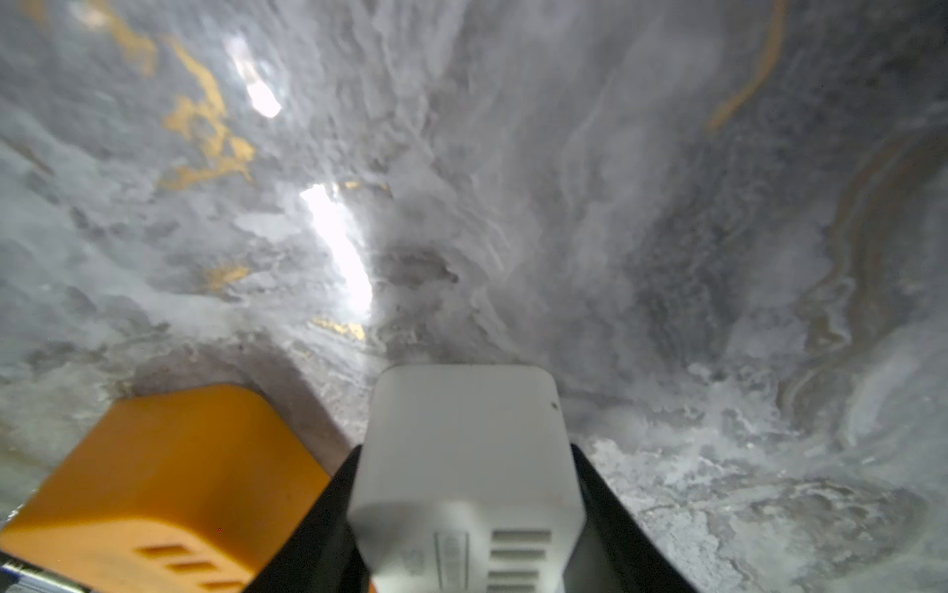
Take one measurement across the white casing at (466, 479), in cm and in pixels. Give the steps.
Actual size ≈ 4.5 cm
Edge pixels: (355, 479), (577, 479)
Size in pixels = 577 − 355 = 222 px
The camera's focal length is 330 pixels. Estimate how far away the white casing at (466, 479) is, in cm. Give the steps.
Distance from the camera = focal length × actual size / size in pixels = 330 × 4.5 / 222 = 6.7 cm
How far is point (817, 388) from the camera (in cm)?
8.4
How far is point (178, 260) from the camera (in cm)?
6.7
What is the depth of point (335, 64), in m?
0.048
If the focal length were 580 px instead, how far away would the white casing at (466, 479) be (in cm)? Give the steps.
Distance from the camera = focal length × actual size / size in pixels = 580 × 4.5 / 222 = 11.8 cm
